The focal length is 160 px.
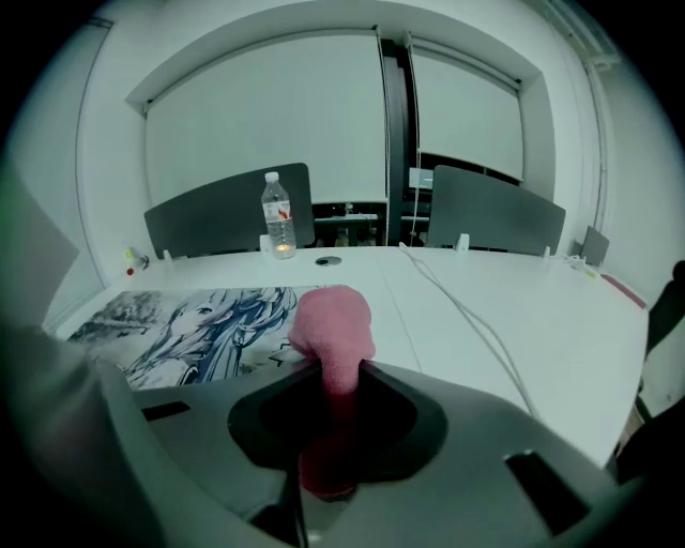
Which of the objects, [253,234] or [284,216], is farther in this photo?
[253,234]

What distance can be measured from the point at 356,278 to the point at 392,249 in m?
0.215

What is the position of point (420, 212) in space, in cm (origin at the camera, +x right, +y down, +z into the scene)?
(37.6, -31.0, 70.5)

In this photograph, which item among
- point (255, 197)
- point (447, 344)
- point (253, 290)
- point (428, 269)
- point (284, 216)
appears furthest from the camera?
point (255, 197)

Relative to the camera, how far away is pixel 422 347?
0.546ft

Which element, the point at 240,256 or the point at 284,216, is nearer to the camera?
the point at 284,216

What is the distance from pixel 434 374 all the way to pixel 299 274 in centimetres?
29.8

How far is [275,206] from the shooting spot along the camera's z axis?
36.5 centimetres

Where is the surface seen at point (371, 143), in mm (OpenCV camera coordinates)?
(114, -505, 508)

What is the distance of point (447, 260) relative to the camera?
38.9 cm

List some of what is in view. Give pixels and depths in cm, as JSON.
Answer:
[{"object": "cloth", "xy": [332, 332], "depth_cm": 10.4}]

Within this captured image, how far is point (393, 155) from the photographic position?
535 millimetres

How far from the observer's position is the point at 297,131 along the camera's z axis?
1.575 ft

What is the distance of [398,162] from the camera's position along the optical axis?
0.561m

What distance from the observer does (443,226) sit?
0.444 m

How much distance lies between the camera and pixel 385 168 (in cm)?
55.1

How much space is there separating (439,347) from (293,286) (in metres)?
0.255

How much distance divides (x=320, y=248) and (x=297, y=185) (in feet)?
0.657
